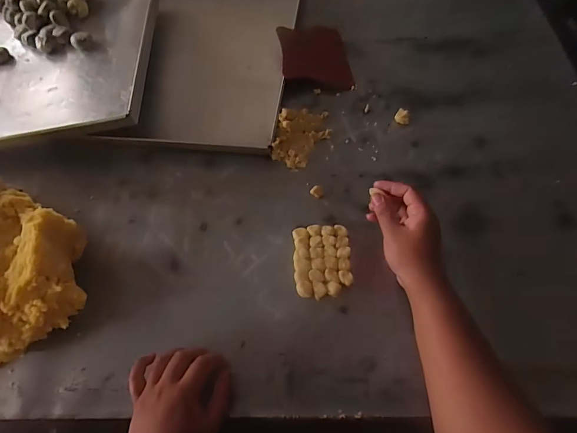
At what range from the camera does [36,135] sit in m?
0.57

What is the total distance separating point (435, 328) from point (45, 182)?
2.004ft

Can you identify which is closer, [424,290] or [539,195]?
[424,290]

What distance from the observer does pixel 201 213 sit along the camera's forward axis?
0.57 m

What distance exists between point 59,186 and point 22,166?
60 millimetres

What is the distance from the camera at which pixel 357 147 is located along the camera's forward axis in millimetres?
612

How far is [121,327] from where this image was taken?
1.609 ft

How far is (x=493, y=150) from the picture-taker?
610 mm

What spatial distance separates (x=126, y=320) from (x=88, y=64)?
0.51m

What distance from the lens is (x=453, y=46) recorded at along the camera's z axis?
0.72 meters

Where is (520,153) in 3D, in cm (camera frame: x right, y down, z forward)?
(37.1, -10.2, 57.7)

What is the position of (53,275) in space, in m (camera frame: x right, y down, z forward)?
(-0.299, 0.075, 0.454)

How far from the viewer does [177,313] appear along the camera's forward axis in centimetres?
50.1

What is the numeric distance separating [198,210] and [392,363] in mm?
358

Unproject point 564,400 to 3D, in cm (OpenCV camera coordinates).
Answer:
(31.7, 21.1, 42.0)

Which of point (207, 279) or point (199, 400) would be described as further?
point (207, 279)

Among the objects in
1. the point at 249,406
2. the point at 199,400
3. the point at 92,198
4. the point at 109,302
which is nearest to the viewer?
the point at 199,400

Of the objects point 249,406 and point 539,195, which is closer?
point 249,406

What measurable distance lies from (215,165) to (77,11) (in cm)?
50.8

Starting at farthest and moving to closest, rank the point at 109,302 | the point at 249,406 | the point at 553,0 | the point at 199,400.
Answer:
the point at 553,0
the point at 109,302
the point at 249,406
the point at 199,400

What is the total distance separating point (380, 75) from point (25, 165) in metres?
0.63

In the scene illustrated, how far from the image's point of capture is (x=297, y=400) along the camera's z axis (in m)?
0.45

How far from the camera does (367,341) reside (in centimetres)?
46.8
